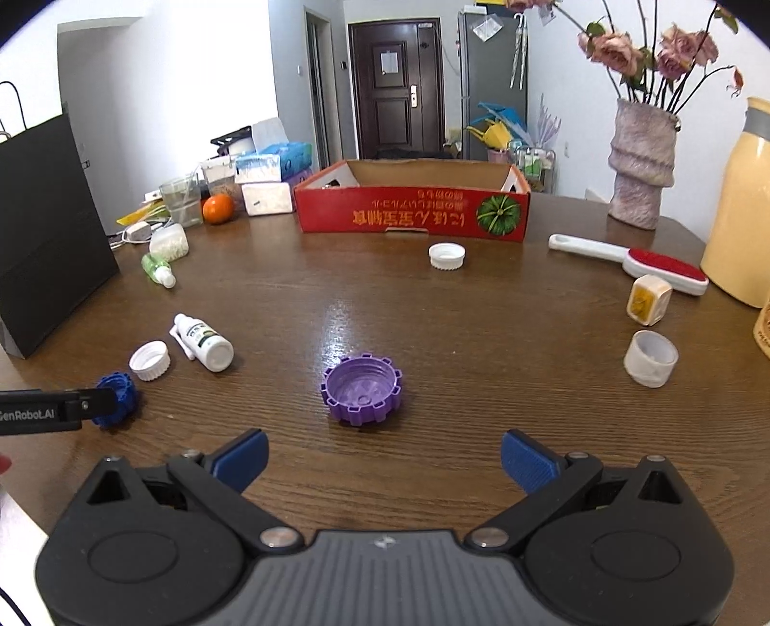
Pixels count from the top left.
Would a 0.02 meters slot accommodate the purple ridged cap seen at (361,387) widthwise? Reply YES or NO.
NO
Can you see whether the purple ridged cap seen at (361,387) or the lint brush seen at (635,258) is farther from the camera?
the lint brush
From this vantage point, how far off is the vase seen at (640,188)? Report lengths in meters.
0.479 meters
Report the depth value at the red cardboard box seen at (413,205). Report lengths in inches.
17.6 inches
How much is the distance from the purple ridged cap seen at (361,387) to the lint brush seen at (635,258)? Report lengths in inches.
14.5 inches
